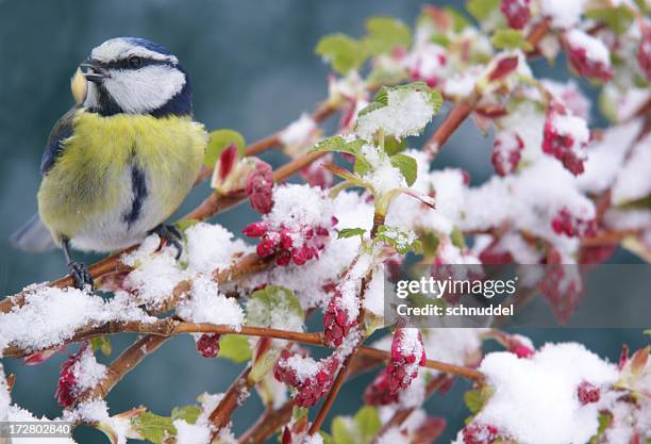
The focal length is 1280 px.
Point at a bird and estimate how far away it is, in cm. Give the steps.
Location: (117, 157)
Endpoints: (68, 272), (164, 48)
Apparent size = √((164 − 68)² + (272 − 48)²) = 244 px
Actual size ≈ 6.5 cm
Distance = focal length × actual size / apparent size = 1280 × 6.5 / 244 = 34.1 cm
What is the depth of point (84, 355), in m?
0.265
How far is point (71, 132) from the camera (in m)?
0.343
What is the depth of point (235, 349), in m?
0.306
